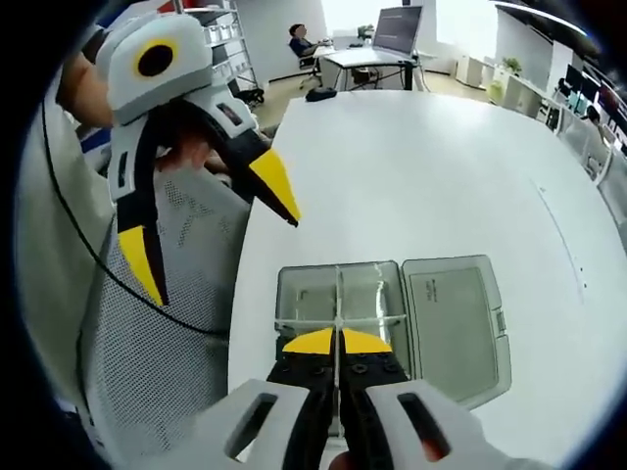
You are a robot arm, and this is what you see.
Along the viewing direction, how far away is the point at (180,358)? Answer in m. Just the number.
0.167
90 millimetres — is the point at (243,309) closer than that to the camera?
No.
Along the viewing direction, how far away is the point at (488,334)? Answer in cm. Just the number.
15.4
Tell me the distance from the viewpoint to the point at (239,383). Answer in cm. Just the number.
17.8
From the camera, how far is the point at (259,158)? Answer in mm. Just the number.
118
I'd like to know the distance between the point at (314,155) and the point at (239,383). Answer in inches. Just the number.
15.1
